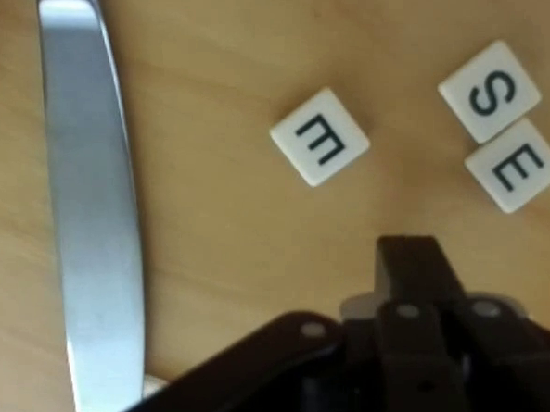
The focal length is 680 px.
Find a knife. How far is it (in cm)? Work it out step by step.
Location: (92, 205)
Edges: (48, 149), (128, 140)
Apparent size = √((128 - 48)² + (149 - 140)²) = 81 px
True size ≈ 2.0 cm
Distance from the camera = focal length · true size / apparent size = 680 · 2.0 / 81 = 16.8 cm
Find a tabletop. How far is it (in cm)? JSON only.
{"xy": [211, 28], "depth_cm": 16.1}
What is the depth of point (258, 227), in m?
0.178
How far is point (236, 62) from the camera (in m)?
0.164
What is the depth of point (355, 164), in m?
0.172
